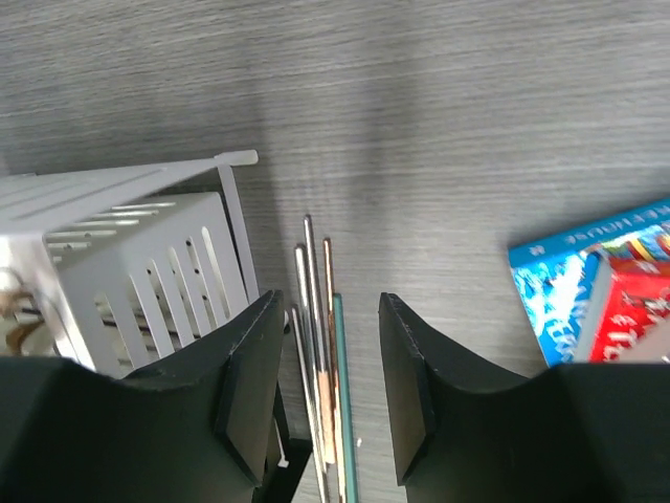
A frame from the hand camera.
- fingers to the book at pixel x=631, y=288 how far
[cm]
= 11.7
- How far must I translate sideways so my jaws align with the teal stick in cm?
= right: 0.9
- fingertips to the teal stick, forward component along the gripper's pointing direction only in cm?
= 1.6
